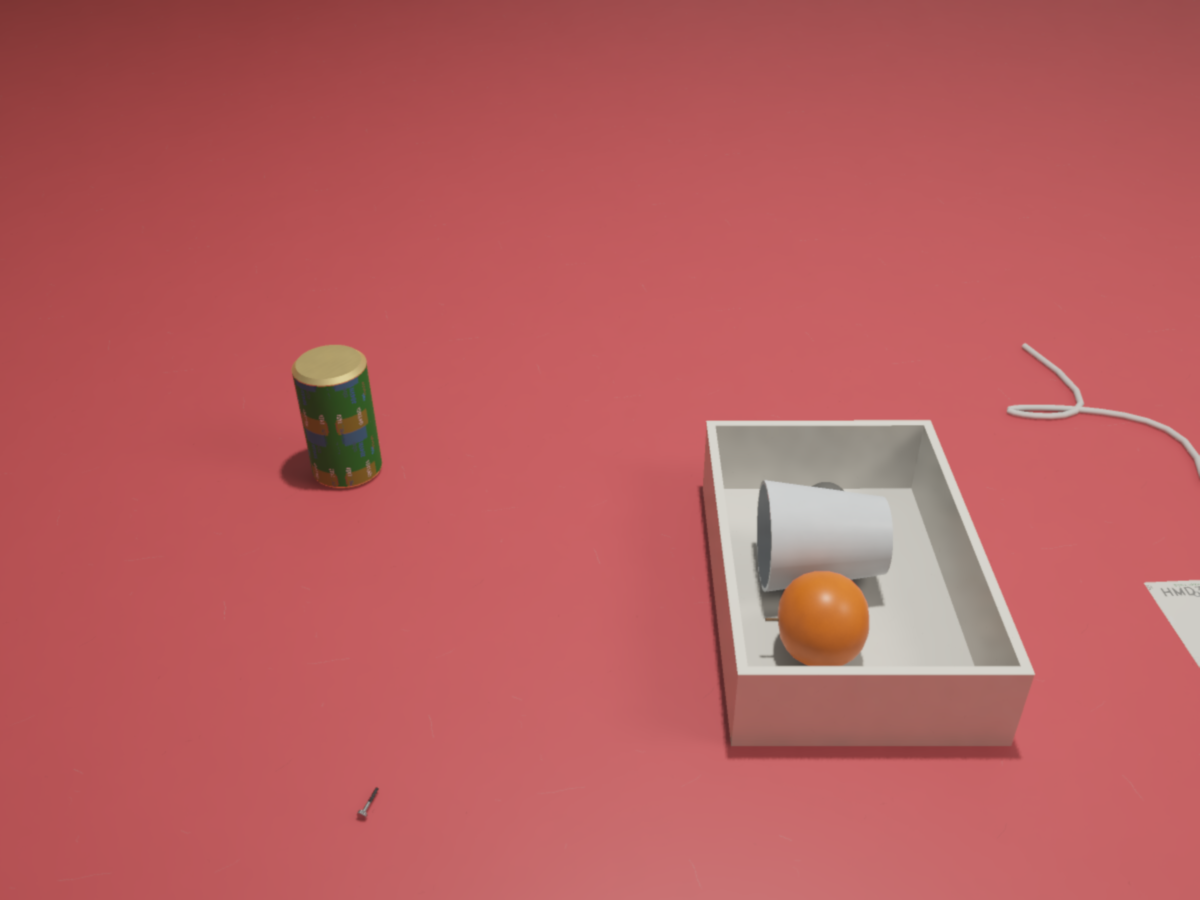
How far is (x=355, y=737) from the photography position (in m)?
0.796

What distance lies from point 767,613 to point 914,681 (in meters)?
0.166

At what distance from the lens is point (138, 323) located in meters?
1.286

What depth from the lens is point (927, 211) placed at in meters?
1.520

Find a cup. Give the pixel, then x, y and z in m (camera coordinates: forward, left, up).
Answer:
(820,533), at (0.858, -0.172, -0.065)

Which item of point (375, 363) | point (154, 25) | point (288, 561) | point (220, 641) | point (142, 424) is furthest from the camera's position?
point (154, 25)

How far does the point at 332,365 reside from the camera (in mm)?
977

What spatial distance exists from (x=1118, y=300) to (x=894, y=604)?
0.639 metres

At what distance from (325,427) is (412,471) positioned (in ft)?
0.337

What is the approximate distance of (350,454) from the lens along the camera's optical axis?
1.006 metres

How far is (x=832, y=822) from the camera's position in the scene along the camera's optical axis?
73.6cm

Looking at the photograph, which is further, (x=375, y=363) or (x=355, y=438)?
(x=375, y=363)

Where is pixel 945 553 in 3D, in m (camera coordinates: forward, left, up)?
(0.915, -0.288, -0.086)

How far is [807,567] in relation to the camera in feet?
2.832

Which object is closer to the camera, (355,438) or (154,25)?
(355,438)

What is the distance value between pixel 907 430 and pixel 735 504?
16.7 cm

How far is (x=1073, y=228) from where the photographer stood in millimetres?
1472

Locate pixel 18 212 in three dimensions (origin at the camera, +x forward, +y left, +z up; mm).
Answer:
(1542, 817, 334)
